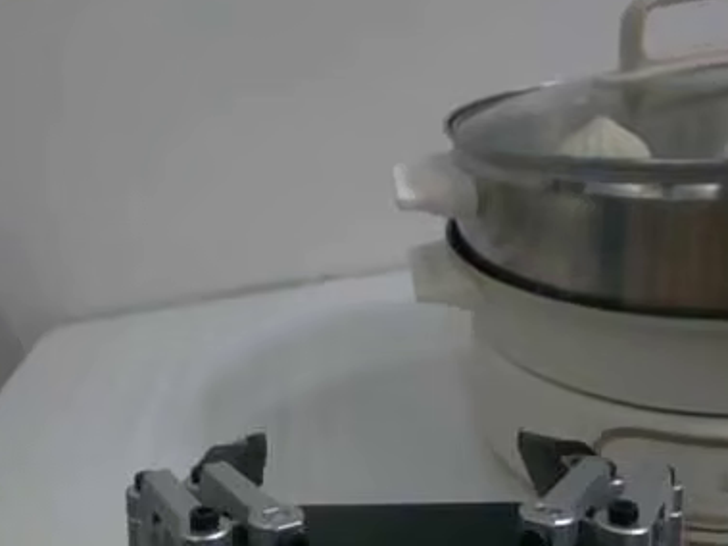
- Checking: how far is the point at column 83, row 252 from my camera right now? No need to be exact.
- 719 mm
- Please give distance of the point at column 392, row 516 from the point at column 208, row 283. No need to be exact.
- 613 mm
- Straight-line distance, the point at column 490, row 147 to the point at column 123, row 400? No need to be exact.
- 401 mm
- how far away is the point at column 619, row 2 from the point at column 83, row 252
No need to be exact.
- 651 mm
